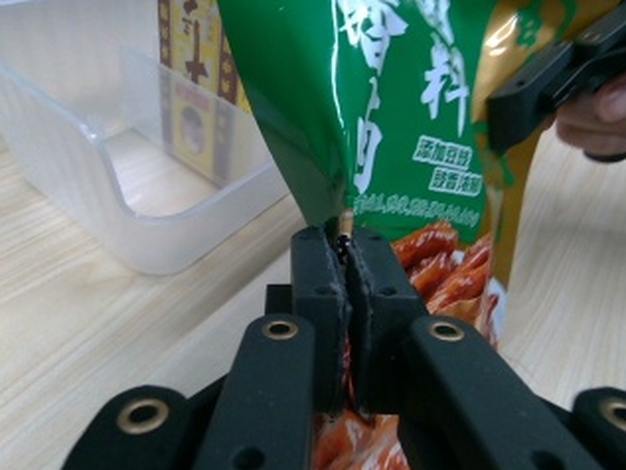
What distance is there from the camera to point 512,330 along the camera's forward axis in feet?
0.810

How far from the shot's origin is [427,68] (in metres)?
0.137

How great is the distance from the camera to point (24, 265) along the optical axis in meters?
0.210

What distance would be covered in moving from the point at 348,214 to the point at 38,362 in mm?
158

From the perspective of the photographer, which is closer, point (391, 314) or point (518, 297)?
point (391, 314)

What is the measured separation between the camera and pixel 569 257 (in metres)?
0.303

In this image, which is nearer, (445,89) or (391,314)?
(391,314)

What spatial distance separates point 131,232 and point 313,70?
0.124 m

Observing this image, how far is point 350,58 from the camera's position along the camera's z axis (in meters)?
0.101

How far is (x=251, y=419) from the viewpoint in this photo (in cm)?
5.2

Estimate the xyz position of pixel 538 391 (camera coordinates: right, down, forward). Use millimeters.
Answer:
(115, 80, 222)

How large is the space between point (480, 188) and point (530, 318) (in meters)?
0.134

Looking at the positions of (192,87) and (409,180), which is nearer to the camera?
(409,180)

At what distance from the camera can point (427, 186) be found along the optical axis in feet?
0.485

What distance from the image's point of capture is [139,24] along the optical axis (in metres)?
0.275

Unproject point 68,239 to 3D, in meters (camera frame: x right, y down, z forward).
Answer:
(-0.133, 0.003, 0.227)

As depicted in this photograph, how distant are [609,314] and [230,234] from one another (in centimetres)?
23.8
